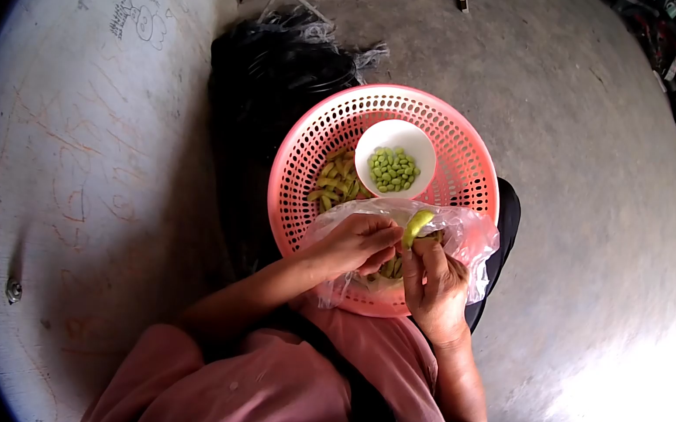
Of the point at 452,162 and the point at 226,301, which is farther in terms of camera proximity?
the point at 452,162

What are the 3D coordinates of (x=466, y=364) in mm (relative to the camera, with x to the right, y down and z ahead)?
(154, 194, 267)

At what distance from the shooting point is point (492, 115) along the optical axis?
0.807 meters

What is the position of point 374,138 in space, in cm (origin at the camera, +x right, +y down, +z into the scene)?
(5.6, -11.5, 41.1)

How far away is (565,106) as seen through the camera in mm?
799

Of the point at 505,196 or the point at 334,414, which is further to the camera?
the point at 505,196

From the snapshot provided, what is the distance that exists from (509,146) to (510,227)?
554 mm

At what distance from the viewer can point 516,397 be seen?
627 millimetres

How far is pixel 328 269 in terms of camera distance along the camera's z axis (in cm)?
30.2

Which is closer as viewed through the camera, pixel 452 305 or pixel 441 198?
pixel 452 305

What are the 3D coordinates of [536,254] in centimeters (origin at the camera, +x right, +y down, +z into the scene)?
(65.4, 14.9, 71.1)

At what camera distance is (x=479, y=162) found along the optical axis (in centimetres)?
36.8

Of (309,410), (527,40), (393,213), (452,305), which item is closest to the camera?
(309,410)

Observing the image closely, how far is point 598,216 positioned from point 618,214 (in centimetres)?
17.7

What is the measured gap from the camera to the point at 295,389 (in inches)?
6.95

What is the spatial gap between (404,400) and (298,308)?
0.638 ft

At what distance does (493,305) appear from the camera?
0.715 metres

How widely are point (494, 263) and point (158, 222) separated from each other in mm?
565

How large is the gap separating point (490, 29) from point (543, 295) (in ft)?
3.813

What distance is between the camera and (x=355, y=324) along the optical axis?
0.320m

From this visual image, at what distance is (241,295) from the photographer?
0.304 meters

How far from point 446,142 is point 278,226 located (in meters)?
0.299

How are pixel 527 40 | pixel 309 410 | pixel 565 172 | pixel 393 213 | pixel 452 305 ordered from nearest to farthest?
pixel 309 410, pixel 452 305, pixel 393 213, pixel 565 172, pixel 527 40
